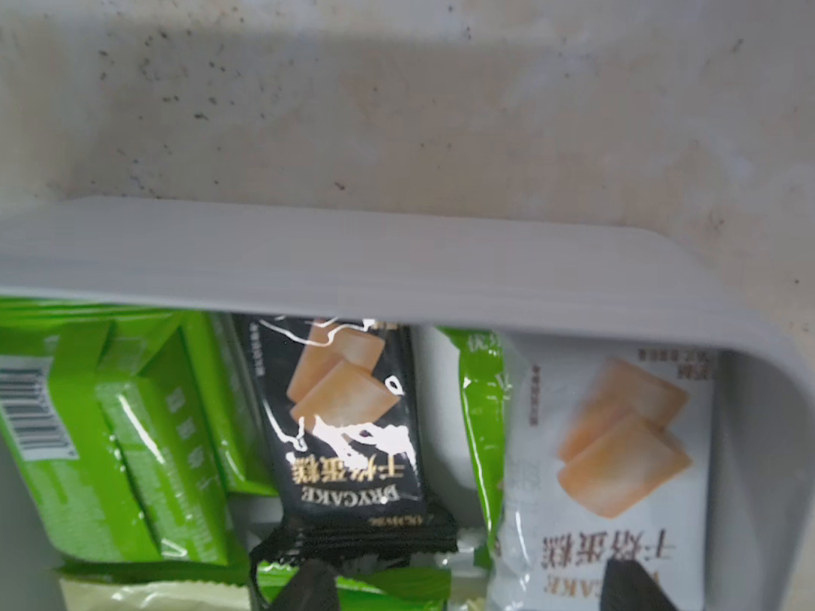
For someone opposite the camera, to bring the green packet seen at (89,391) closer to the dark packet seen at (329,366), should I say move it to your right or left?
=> Left
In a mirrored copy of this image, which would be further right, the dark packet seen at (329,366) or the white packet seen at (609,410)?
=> The dark packet
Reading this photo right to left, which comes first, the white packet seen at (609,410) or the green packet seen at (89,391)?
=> The white packet
